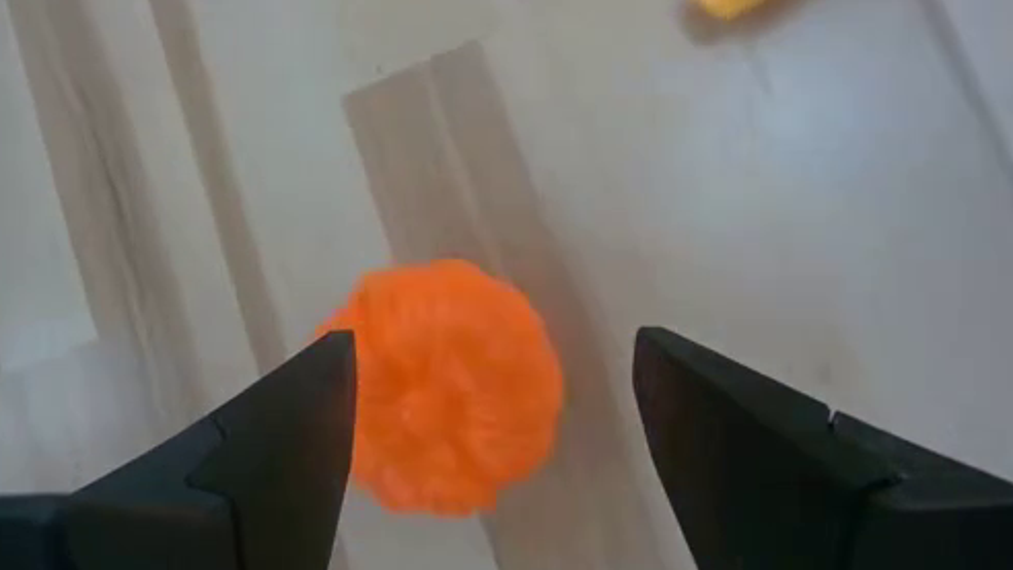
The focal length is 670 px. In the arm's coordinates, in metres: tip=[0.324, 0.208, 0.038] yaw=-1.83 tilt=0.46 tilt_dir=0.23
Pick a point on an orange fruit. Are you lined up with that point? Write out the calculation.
Orange fruit: pixel (449, 385)
Going straight down, the gripper lands at: (512, 340)
Offset right in the image ≈ -0.011 m
Offset up in the image ≈ -0.008 m
Image right, in the arm's axes = (cos(yaw), sin(yaw)) = (cos(-1.83), sin(-1.83)) = (-0.256, -0.967)
Image up, in the arm's axes = (-sin(yaw), cos(yaw)) = (0.967, -0.256)
Move = offset right × image right + offset up × image up = -0.011 × (-0.256, -0.967) + (-0.008) × (0.967, -0.256) = (-0.005, 0.013) m
New position = tip + move = (0.324, 0.208) + (-0.005, 0.013) = (0.319, 0.221) m
Distance to move = √((-0.005)² + 0.013²) = 0.014 m
Lined up (within 0.02 m)? 0.014 < 0.02, so yes
